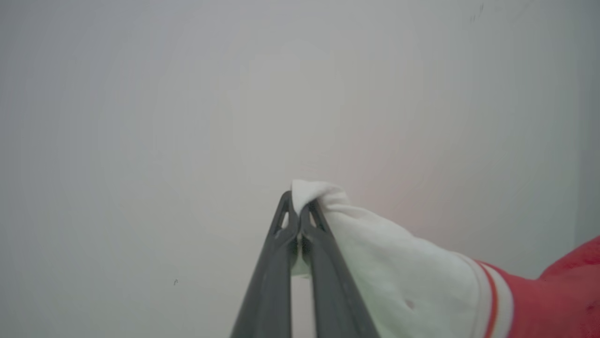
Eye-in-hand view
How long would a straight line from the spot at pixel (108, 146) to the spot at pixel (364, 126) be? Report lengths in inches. 15.3
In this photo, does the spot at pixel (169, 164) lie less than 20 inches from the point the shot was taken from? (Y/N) Y.
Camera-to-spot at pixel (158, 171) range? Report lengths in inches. 13.6
